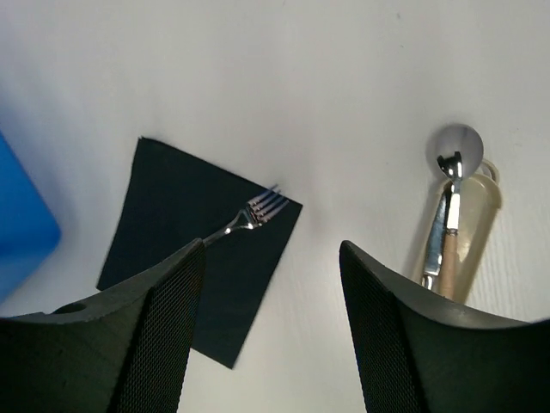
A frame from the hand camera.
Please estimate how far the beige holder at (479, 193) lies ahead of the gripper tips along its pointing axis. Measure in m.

0.114 m

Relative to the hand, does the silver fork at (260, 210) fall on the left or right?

left

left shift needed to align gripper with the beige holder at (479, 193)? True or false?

false

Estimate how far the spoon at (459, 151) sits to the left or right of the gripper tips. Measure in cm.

16.1 cm right

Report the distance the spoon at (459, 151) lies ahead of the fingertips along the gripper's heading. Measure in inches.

5.5 in

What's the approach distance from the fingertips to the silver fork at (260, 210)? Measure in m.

0.139 m

